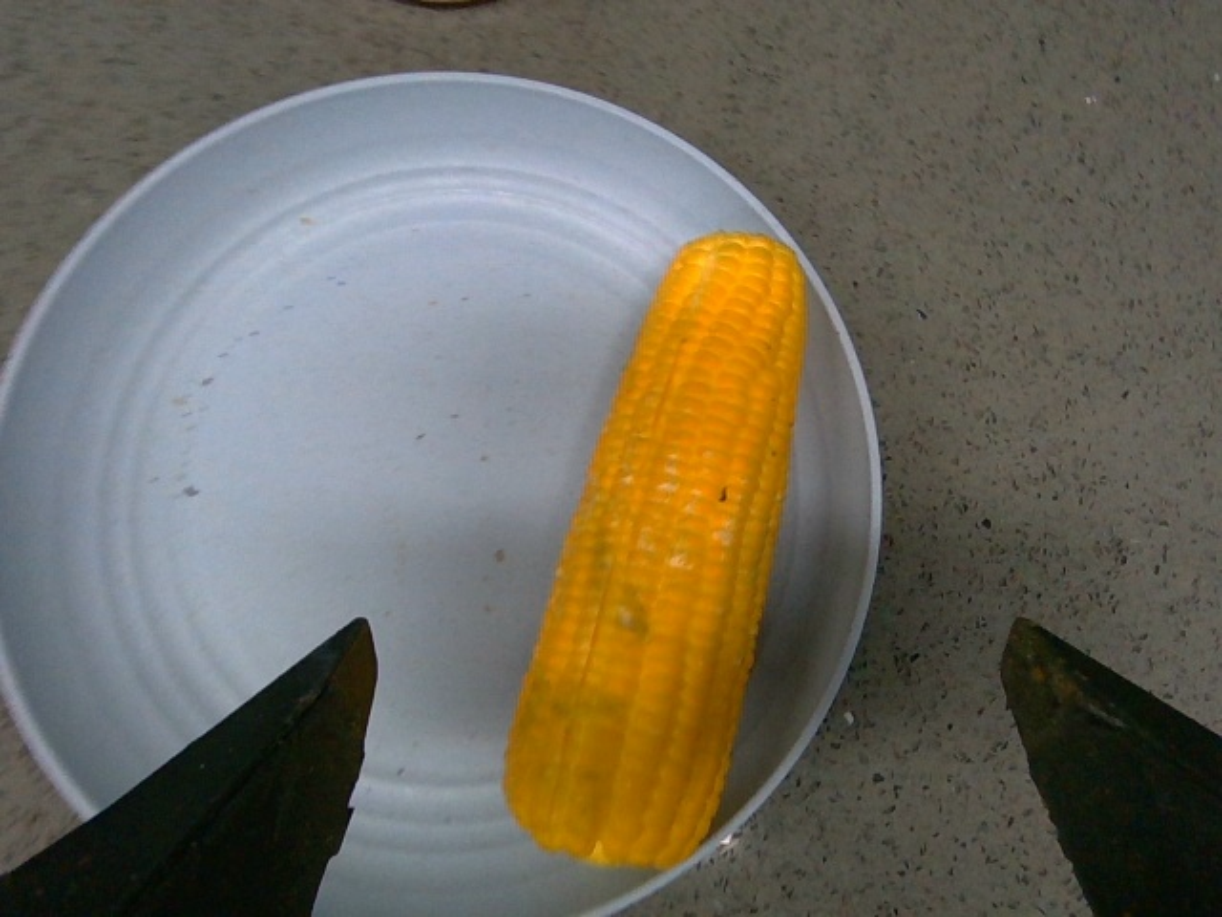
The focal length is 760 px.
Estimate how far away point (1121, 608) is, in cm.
22.1
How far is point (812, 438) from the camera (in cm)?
20.4
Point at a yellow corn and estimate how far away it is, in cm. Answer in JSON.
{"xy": [669, 545], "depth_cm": 16.7}
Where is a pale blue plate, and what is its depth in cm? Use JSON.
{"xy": [289, 440], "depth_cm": 21.2}
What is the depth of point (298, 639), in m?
0.200
